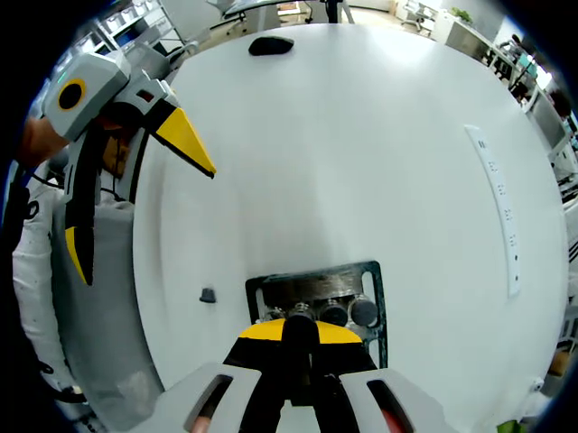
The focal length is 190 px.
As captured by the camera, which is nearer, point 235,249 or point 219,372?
point 219,372

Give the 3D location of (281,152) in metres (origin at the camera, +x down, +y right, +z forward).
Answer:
(-0.094, -0.019, 0.215)

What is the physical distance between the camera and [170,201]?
0.22 metres

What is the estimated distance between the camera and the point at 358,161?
204 mm

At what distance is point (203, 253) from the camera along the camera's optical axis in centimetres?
20.3

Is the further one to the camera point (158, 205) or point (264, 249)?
point (158, 205)

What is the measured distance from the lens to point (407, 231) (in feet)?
0.61

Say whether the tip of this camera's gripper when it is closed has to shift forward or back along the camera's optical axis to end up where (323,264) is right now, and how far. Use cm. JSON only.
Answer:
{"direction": "forward", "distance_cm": 6.3}

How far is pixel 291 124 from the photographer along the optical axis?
8.74 inches

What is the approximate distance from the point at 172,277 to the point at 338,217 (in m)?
0.21

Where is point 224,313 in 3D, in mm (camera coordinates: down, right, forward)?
(93, -81, 189)

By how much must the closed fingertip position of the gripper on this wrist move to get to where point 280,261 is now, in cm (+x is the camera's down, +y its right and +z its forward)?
(-3.0, -2.1, 6.8)

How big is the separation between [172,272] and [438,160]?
1.252ft

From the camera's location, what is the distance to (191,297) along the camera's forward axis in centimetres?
19.5

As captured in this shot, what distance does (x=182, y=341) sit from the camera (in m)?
0.19

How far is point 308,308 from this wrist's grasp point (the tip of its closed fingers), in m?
0.01

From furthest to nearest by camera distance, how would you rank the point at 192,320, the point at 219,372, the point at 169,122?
the point at 192,320 > the point at 169,122 > the point at 219,372

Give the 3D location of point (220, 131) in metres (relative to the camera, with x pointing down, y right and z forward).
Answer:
(-0.142, -0.109, 0.233)

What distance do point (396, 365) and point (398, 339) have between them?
0.121 feet

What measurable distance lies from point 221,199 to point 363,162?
0.17 m

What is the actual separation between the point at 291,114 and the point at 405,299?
26.9 centimetres

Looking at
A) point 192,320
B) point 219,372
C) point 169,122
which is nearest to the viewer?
point 219,372

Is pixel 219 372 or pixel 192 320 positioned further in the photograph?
pixel 192 320

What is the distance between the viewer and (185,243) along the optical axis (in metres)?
0.21

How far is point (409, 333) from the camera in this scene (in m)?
0.17

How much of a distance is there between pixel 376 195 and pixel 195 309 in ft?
0.81

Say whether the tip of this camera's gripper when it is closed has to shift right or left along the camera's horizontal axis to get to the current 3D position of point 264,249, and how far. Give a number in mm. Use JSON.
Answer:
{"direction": "left", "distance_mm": 38}
